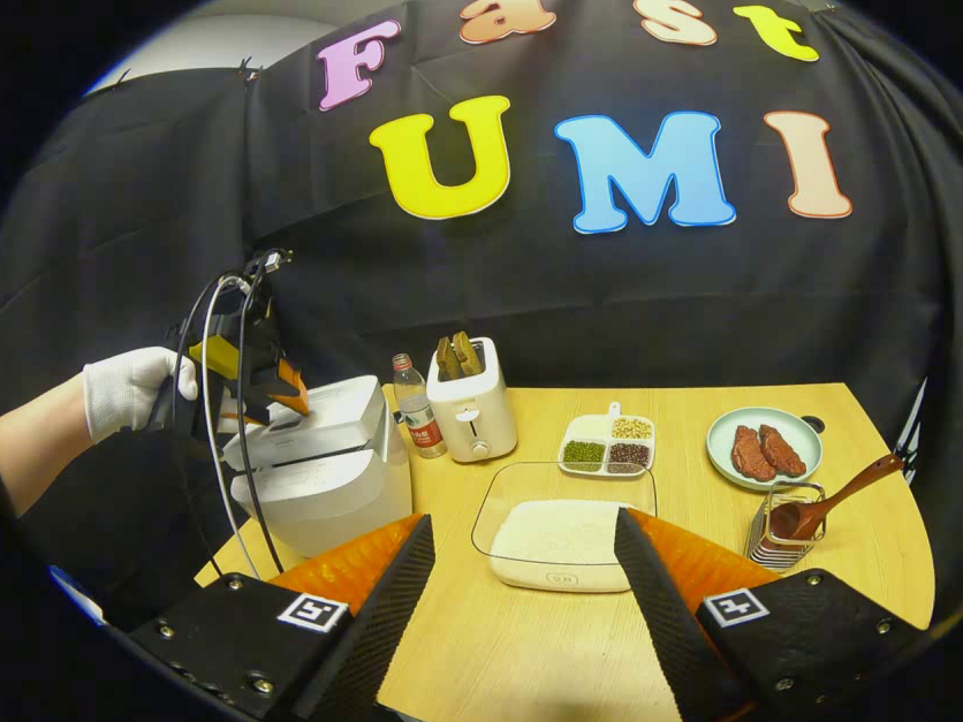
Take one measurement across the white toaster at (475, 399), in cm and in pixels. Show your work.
Real size ≈ 11.6 cm
Edge pixels: (433, 410), (506, 392)
Apparent size = √((506 − 433)² + (410 − 392)²) = 75 px
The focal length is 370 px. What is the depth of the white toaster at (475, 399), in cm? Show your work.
Depth = focal length × real size ÷ apparent size = 370 × 11.6 ÷ 75 = 57.2 cm
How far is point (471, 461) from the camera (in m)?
0.603
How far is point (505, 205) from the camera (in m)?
0.707
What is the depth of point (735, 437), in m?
0.530
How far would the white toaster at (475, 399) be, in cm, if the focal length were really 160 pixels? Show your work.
Depth = focal length × real size ÷ apparent size = 160 × 11.6 ÷ 75 = 24.7 cm
